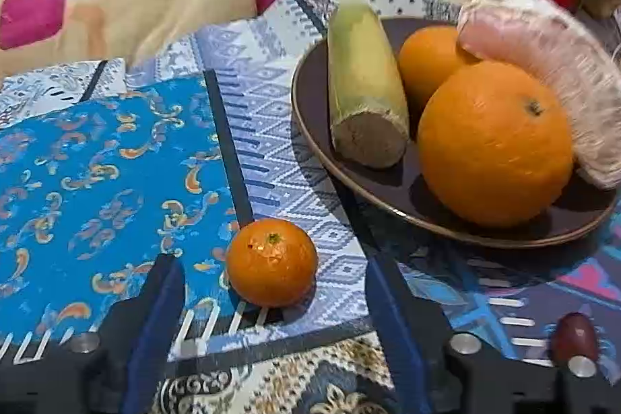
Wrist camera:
If a plate must go to the left of both the pomelo wedge near column 572, row 75 and the small tangerine near column 272, row 261 in the image, which one must it go beside, the pomelo wedge near column 572, row 75 or the small tangerine near column 272, row 261? the small tangerine
Which direction, right or left, in the image should the pomelo wedge near column 572, row 75 be carried to place it onto the small tangerine near column 272, row 261? left
In pixel coordinates where y counts downward from the top row, which of the small tangerine near column 272, row 261 or the pomelo wedge near column 572, row 75 has the larger y value? the small tangerine
Reading the picture as a north-up map, is the pomelo wedge near column 572, row 75 further south than the small tangerine near column 272, row 261? no
